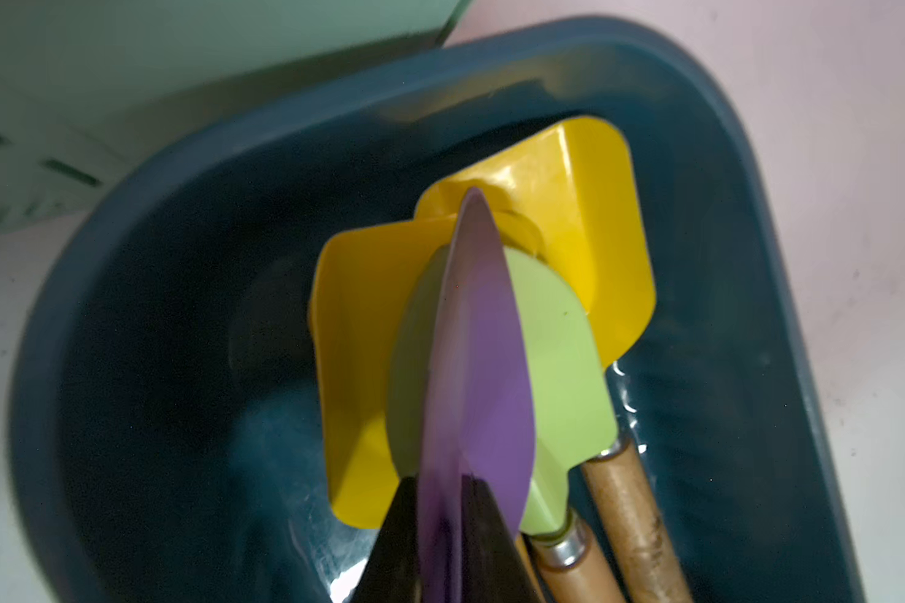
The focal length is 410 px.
How far must the arm move sideways so the gripper is aligned with the storage box seen at (41, 354)? Round it. -> Roughly 2 inches to the left for the storage box seen at (41, 354).
image from the wrist: is it up or down to get on the storage box seen at (41, 354) -> Up.
